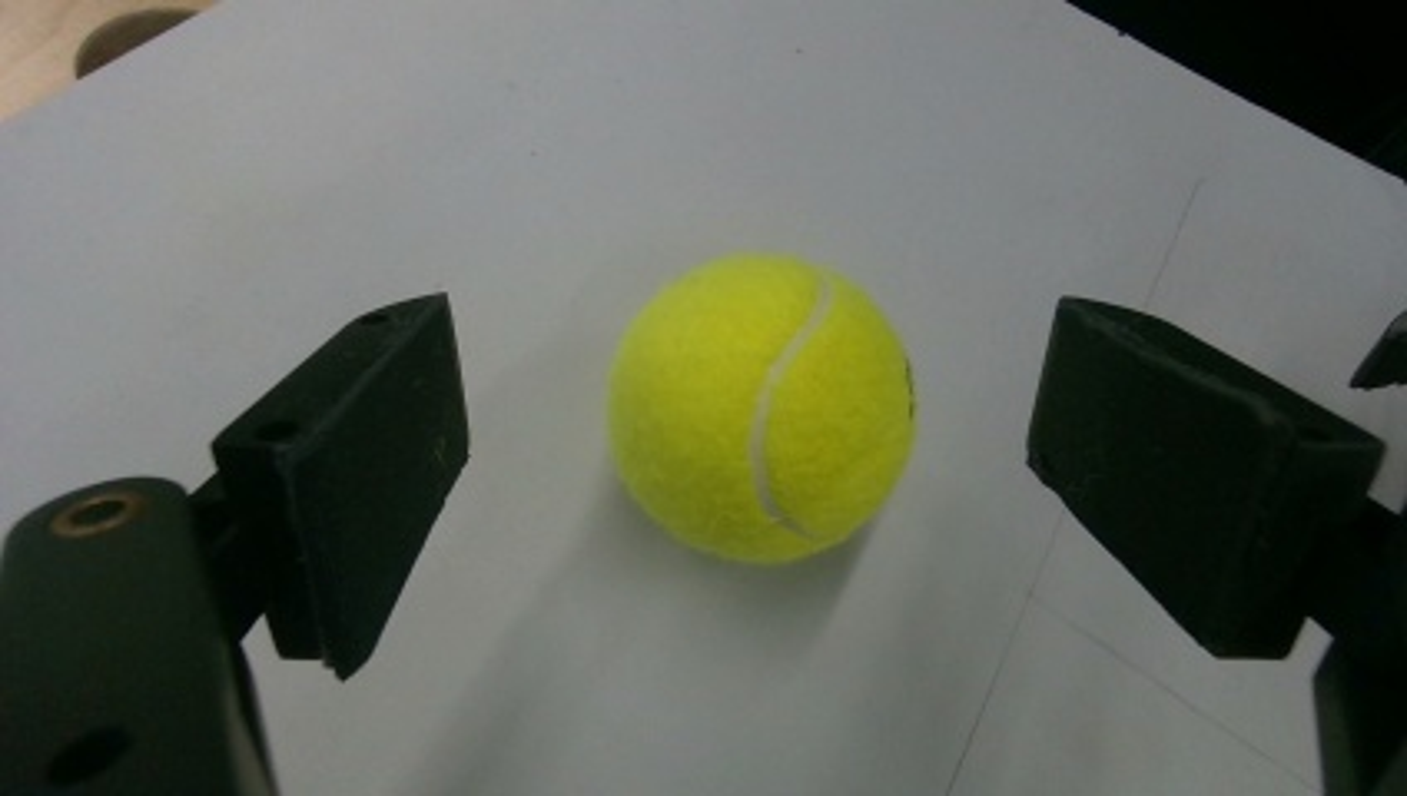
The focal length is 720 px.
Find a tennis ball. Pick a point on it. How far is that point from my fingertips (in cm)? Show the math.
Where the fingertips would meet: at (734, 366), depth ≈ 10.8 cm
Tennis ball: at (758, 373), depth ≈ 13.1 cm
Forward = object depth - fingertip depth = 13.1 - 10.8 = 2.3 cm
Right of the fingertips ≈ 0.5 cm
Down from the fingertips ≈ 0.0 cm
Distance = sqrt(forward^2 + right^2 + down^2) = sqrt(2.3^2 + 0.5^2 + 0.0^2) = 2.4 cm
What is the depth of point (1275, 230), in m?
0.268
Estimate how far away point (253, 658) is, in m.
0.151
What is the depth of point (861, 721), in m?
0.168
